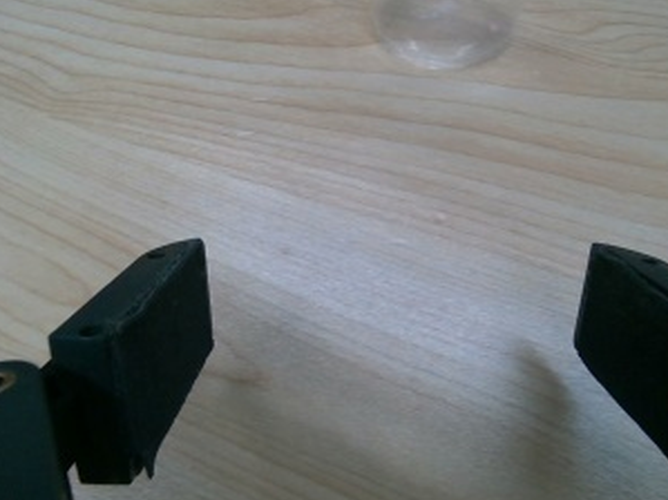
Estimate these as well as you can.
Tell me how far it is between the point at (x=302, y=25) and the point at (x=242, y=168). Use cm. Roughly is fine. Format: JSON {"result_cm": 7}
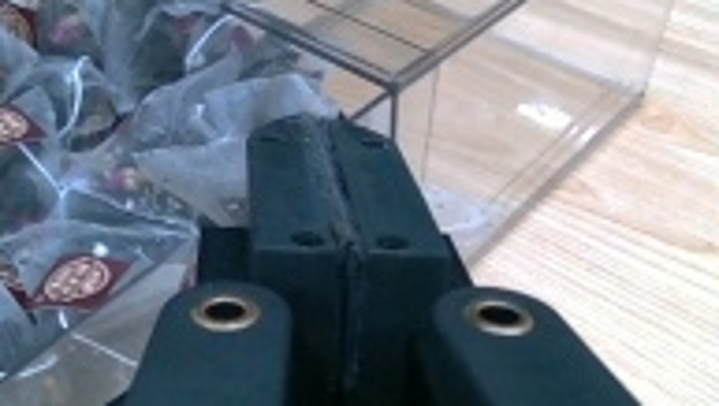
Tell me how far it is between the point at (x=474, y=329) and the point at (x=225, y=16). Use cm. Roughly is fine. Format: JSON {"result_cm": 17}
